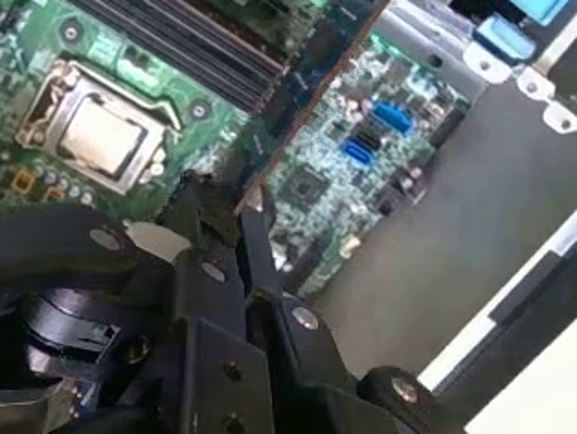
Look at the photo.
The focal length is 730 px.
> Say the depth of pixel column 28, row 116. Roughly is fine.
36 cm
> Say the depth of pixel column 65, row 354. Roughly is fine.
10 cm
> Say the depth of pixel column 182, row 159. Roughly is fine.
39 cm
